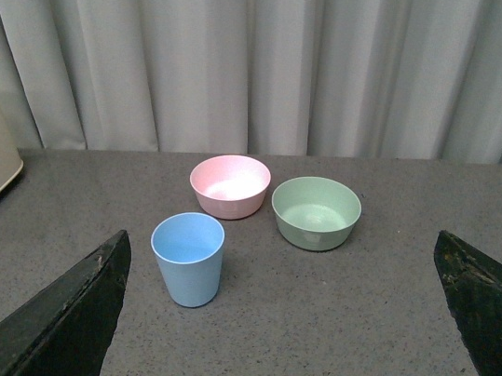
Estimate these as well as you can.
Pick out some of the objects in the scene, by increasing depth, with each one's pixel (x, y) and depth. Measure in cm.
- blue cup: [188, 248], 43.6 cm
- green bowl: [318, 214], 54.1 cm
- pink bowl: [231, 187], 60.1 cm

